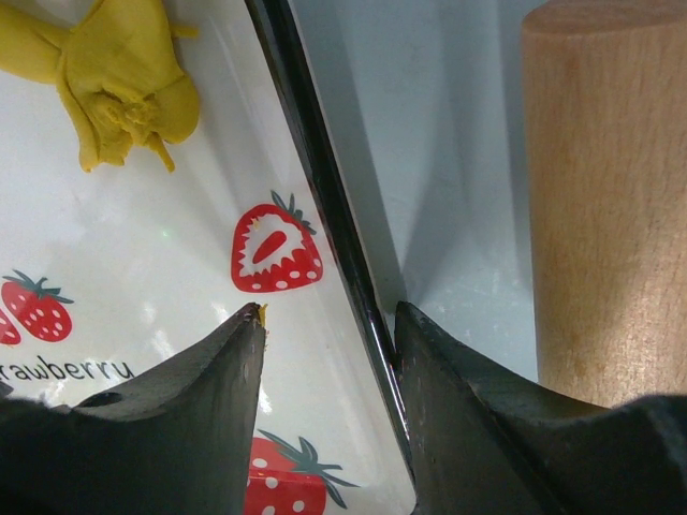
how far is pixel 108,55 from pixel 244,267 in real life
Measure in centimetres. Roughly is fine. Spell it out. -> Seven centimetres.
What is the distance between the camera and pixel 78,185 (centimetres)? Roughly is fine. Spell it out. -> Fourteen centimetres.
Where along the depth axis is pixel 244,267, counting from the camera (centimetres)? Roughly is fine. Spell it out. -> Fourteen centimetres.
